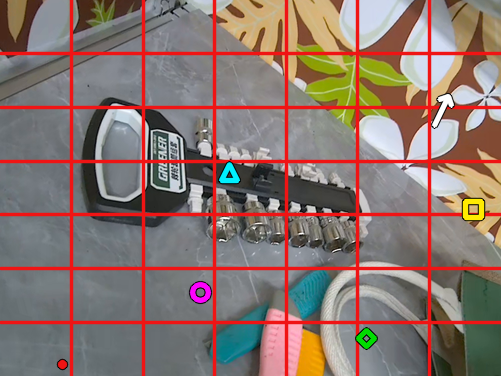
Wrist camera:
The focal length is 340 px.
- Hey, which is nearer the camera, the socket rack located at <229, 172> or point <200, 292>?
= point <200, 292>
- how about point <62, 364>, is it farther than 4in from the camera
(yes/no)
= Yes.
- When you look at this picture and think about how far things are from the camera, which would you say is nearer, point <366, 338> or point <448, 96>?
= point <366, 338>
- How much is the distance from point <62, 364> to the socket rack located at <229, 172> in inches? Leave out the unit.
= 8
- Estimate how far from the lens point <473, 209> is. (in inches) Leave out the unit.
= 23
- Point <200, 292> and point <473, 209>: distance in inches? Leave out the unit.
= 22
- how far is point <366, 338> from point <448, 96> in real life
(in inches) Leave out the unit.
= 15
